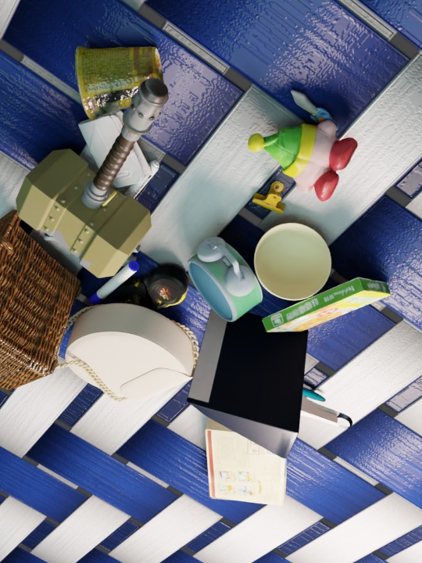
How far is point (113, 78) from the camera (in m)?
0.937
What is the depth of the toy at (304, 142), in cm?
99.4
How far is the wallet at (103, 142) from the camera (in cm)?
107.9
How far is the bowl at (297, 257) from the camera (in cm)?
111.3
